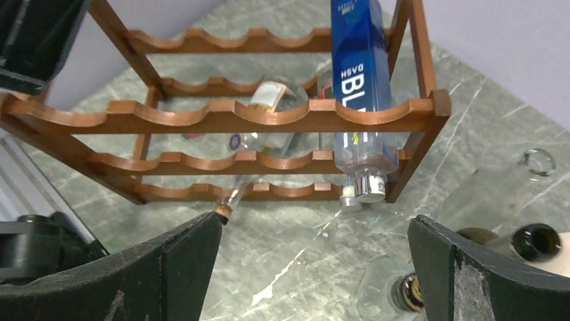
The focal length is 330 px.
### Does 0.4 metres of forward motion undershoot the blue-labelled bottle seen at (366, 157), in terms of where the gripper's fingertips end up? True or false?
false

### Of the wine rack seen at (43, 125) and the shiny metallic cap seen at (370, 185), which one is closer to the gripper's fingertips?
the shiny metallic cap

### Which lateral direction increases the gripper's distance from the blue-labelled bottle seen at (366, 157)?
left

